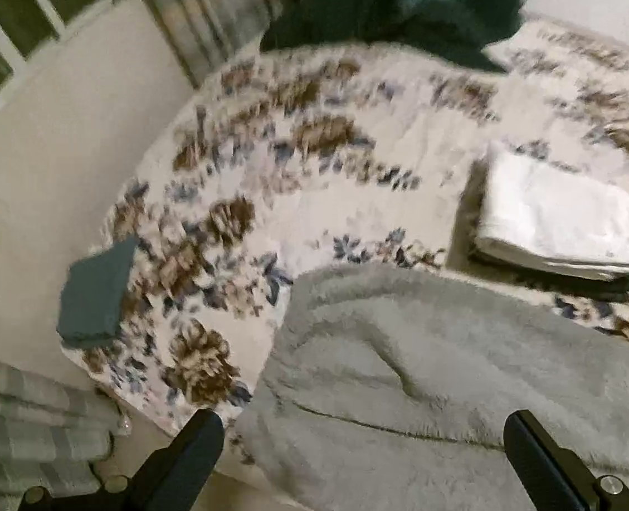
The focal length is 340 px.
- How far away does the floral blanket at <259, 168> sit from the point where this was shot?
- 0.755m
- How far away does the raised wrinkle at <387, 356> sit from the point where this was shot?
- 0.469m
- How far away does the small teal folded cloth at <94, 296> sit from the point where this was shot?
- 0.692m
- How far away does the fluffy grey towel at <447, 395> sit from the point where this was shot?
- 0.412m
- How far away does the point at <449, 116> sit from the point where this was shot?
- 0.696m
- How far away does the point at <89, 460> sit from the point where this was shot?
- 0.900m
